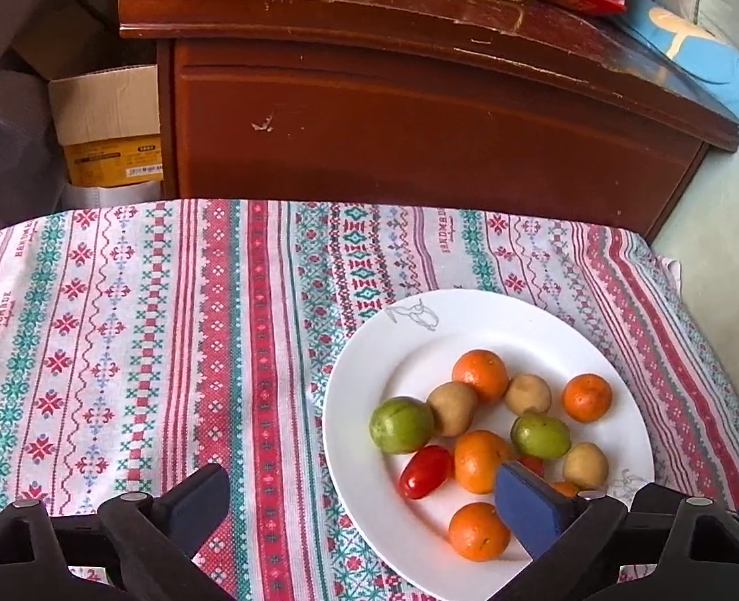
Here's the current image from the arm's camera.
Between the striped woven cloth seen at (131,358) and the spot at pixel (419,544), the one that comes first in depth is the spot at pixel (419,544).
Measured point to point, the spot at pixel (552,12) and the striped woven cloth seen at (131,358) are 47.8 cm apart.
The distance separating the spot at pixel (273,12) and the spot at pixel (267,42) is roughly 2.8 cm.
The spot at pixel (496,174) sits 38.0 cm from the camera.
